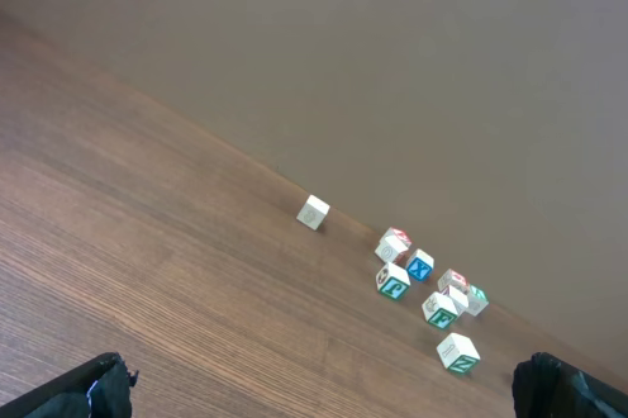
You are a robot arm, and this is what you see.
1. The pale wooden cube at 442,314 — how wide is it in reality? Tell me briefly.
4.0 centimeters wide.
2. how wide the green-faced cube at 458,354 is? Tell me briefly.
About 4.2 centimeters across.
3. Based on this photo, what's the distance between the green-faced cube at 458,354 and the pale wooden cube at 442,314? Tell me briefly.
Best guess: 7.2 centimeters.
